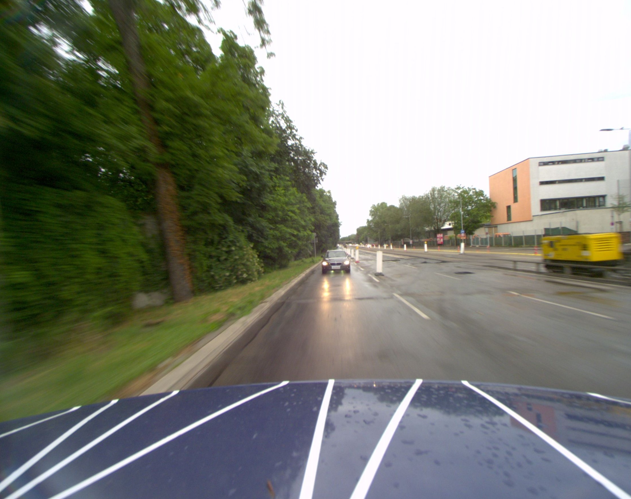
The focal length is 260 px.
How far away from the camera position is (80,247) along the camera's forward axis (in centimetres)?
724

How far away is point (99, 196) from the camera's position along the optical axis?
31.1ft

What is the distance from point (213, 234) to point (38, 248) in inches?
250

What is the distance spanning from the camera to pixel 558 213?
114ft

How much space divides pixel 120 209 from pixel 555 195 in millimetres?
54964

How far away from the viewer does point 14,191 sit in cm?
658

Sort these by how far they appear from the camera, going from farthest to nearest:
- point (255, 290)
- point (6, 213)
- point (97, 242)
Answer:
point (255, 290) → point (97, 242) → point (6, 213)

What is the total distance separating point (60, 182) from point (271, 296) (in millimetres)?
6818

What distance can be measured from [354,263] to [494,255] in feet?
38.4

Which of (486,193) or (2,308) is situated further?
(486,193)

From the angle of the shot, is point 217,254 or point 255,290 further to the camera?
point 217,254

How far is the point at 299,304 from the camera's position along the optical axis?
7.93m

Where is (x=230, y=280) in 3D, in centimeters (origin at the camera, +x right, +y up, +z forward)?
(-439, -160, 1386)

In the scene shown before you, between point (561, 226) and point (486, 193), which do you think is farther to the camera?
point (486, 193)

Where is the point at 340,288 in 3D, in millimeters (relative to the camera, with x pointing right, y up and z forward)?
(1036, -1516, 10121)

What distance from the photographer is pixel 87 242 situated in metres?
7.45

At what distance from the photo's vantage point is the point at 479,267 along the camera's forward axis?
1478 centimetres

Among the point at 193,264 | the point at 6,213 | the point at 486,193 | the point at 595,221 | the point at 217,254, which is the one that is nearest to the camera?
the point at 6,213

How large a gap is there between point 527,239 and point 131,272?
145 feet

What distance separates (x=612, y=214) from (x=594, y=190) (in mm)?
19302

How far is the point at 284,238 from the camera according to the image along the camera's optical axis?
796 inches

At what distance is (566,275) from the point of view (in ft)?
30.3

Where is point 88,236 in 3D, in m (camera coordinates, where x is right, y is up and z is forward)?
(-6.28, 0.36, 7.66)
